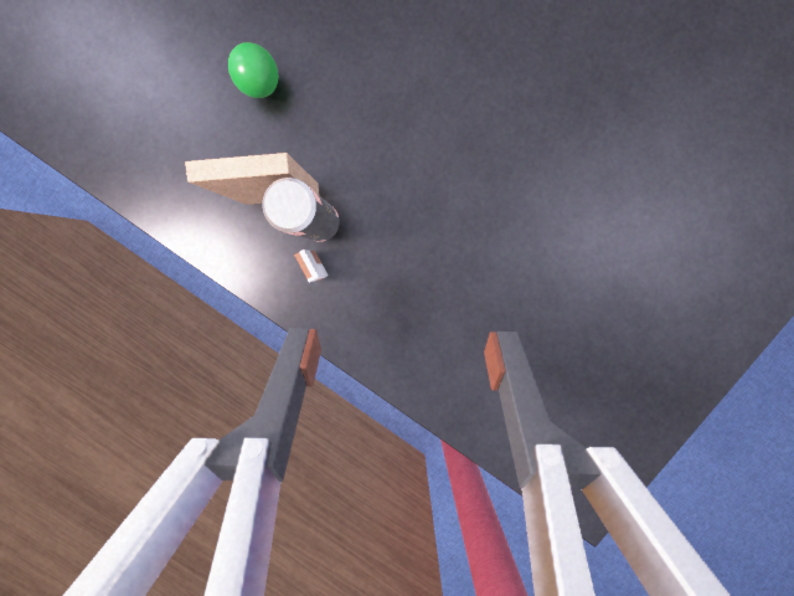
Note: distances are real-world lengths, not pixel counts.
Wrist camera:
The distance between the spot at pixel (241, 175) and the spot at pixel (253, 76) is 15.4 centimeters.
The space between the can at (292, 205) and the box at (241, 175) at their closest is 0.5 centimeters.
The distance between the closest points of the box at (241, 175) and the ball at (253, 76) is 10.5 centimeters.
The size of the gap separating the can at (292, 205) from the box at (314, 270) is 1.4 centimeters.
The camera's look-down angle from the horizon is 84 degrees.
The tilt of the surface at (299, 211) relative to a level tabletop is 0 degrees.
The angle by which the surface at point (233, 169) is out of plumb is 90 degrees.
